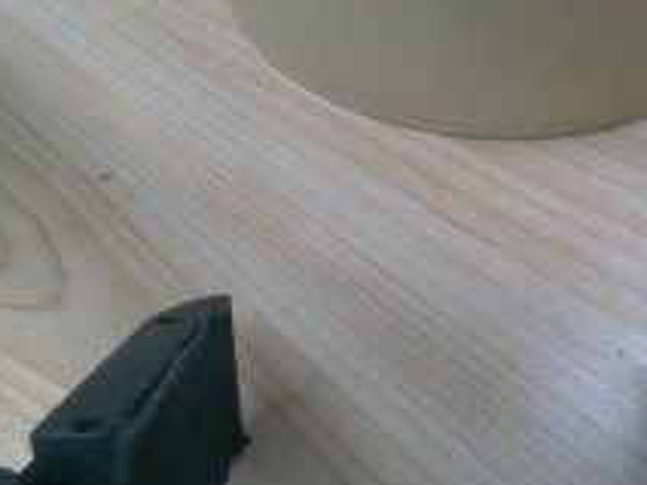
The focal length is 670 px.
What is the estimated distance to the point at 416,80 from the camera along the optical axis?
0.410ft

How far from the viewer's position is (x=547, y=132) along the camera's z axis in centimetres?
12.9

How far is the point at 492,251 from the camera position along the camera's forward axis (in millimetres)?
118

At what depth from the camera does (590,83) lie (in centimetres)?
12.0

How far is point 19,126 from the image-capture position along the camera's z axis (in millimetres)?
147

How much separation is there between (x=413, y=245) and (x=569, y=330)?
32 millimetres

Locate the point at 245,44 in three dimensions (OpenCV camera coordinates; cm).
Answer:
(-1.7, -4.4, 15.5)

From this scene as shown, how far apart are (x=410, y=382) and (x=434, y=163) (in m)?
0.046

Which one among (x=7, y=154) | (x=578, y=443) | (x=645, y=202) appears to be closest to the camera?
(x=578, y=443)

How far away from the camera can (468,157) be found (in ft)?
0.428

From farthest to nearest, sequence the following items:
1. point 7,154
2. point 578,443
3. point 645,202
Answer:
point 7,154 → point 645,202 → point 578,443

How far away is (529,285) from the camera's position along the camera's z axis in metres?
0.113

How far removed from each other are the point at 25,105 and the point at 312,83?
0.061m

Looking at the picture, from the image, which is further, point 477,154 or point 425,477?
point 477,154

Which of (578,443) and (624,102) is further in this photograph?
(624,102)

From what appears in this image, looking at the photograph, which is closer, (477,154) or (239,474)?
(239,474)

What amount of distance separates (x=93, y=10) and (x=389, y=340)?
0.361 feet

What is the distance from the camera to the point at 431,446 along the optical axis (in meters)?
0.100

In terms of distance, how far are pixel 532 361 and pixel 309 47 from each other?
0.243ft

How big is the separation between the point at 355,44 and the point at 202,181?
39mm

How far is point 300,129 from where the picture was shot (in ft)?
0.456

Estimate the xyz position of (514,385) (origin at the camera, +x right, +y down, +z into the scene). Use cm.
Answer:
(3.1, 2.3, 10.3)

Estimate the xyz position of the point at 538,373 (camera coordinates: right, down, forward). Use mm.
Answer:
(35, 21, 104)
